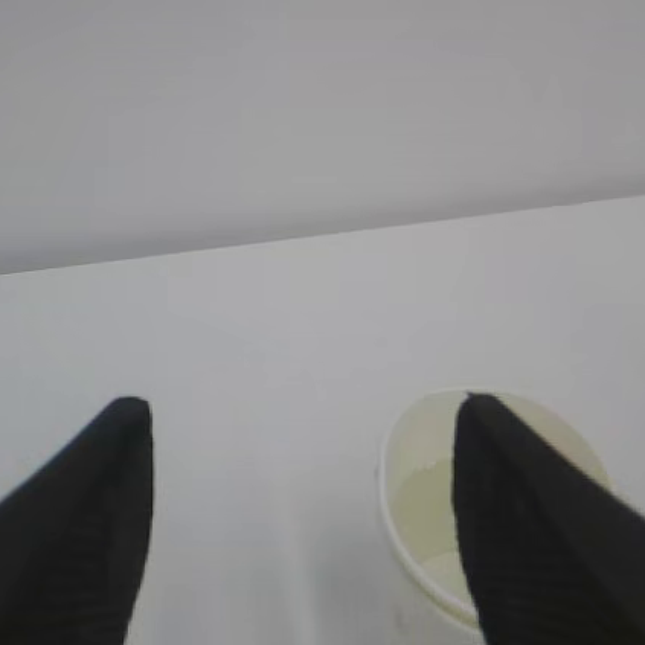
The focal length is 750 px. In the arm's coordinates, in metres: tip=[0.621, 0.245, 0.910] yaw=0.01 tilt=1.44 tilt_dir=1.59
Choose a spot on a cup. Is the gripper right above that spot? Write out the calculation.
Cup: pixel (427, 502)
Spot straight below the gripper: below the picture
Gap right in the picture: about 0.040 m
Gap up in the picture: about 0.080 m
Picture right, in the arm's axes = (cos(yaw), sin(yaw)) = (cos(0.01), sin(0.01)) = (1.000, 0.010)
Picture up, in the arm's axes = (-sin(yaw), cos(yaw)) = (-0.010, 1.000)
Move = gap right * picture right + gap up * picture up = 0.040 * (1.000, 0.010) + 0.080 * (-0.010, 1.000) = (0.039, 0.080) m
New position = tip + move = (0.621, 0.245) + (0.039, 0.080) = (0.660, 0.325) m
Distance to move = sqrt(0.039^2 + 0.080^2) = 0.089 m
Lined up (within 0.02 m)? 0.089 >= 0.02, so no
